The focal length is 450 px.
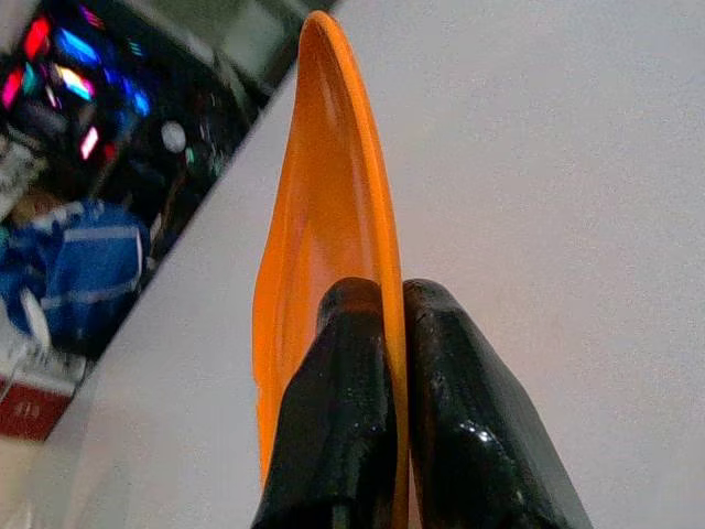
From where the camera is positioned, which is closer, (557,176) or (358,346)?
(358,346)

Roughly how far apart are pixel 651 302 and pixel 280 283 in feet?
0.53

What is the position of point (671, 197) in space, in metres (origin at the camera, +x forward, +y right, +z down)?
(0.151, 0.108, -0.021)

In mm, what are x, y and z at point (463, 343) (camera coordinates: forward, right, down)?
(67, 16, 13)

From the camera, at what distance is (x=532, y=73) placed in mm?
240

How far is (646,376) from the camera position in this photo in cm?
13.0

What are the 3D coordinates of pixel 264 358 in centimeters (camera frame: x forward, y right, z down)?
(24.3, -4.9, 5.5)

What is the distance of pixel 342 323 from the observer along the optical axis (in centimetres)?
7.2

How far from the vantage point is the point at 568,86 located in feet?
0.70

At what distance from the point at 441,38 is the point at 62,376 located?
902 mm

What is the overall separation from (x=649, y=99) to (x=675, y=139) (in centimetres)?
2.6

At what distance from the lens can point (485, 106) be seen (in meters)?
0.26

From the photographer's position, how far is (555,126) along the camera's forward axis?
20.8cm

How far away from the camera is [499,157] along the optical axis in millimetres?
228

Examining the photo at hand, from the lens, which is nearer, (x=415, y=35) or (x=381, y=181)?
(x=381, y=181)

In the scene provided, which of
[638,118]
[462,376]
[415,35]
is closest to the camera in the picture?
[462,376]

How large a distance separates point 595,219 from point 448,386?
0.14 metres

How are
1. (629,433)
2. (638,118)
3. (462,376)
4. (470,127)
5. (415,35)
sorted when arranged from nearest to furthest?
1. (462,376)
2. (629,433)
3. (638,118)
4. (470,127)
5. (415,35)

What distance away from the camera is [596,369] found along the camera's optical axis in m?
0.14

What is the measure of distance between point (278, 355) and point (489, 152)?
0.15 m

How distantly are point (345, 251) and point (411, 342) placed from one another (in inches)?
3.12

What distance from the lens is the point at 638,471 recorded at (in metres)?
0.12

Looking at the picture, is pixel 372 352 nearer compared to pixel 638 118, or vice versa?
pixel 372 352
